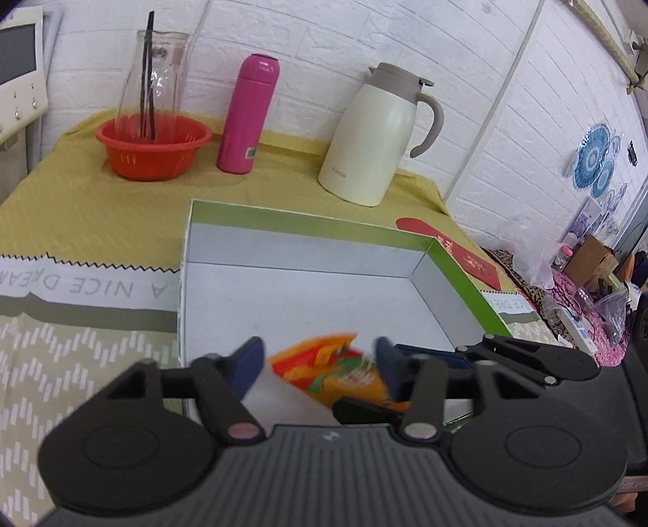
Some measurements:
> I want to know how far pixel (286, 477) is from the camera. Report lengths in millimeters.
45 mm.
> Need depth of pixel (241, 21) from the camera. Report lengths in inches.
13.9 in.
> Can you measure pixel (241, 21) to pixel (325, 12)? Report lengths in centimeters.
14.4 cm.
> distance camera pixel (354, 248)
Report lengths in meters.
0.319 m.
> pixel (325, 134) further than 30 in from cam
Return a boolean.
False
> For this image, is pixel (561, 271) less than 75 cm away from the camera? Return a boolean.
False
